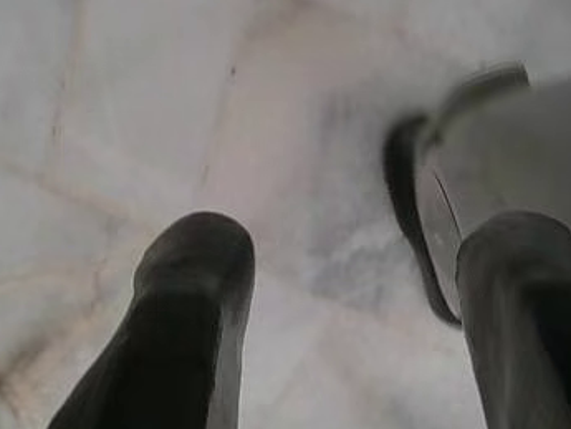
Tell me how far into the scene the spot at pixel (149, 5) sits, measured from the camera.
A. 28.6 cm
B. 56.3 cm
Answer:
B. 56.3 cm
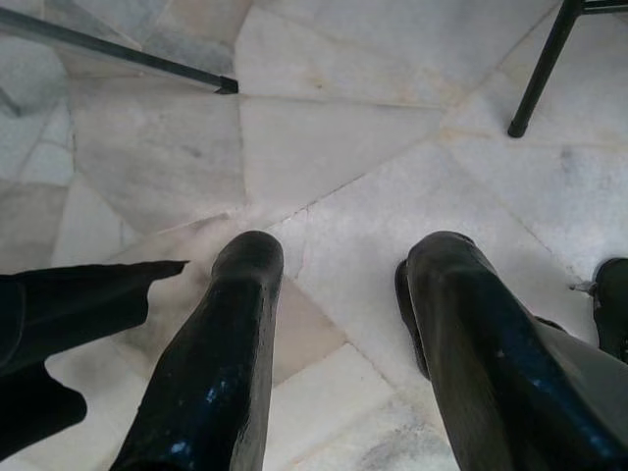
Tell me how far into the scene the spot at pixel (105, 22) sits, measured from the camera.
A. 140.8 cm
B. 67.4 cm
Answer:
B. 67.4 cm
